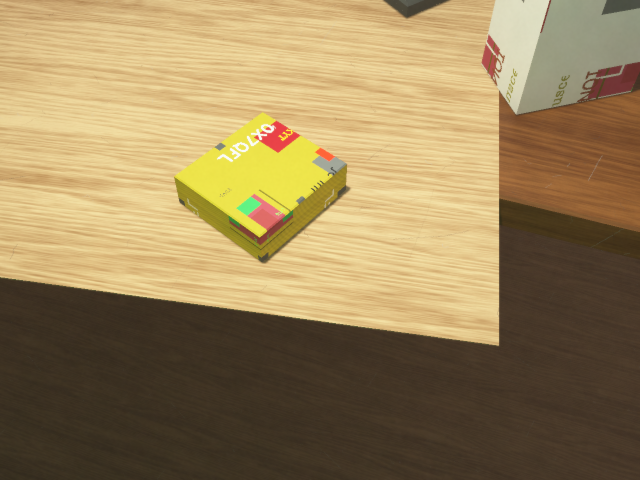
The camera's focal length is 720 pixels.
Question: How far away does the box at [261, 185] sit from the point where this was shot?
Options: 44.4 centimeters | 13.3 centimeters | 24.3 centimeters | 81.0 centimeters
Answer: 44.4 centimeters

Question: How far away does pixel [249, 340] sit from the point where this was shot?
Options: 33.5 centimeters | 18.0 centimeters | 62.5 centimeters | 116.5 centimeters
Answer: 116.5 centimeters

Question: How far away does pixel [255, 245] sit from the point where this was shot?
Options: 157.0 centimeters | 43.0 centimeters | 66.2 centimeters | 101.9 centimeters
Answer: 43.0 centimeters

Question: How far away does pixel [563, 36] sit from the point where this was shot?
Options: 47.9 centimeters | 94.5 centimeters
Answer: 47.9 centimeters

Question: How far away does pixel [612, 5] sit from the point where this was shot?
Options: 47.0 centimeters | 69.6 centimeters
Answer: 47.0 centimeters

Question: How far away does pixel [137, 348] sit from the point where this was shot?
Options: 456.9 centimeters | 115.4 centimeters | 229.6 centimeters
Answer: 115.4 centimeters

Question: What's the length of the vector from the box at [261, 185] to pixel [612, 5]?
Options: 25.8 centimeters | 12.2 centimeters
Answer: 25.8 centimeters

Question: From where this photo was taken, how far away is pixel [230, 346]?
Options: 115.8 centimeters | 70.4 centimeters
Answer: 115.8 centimeters

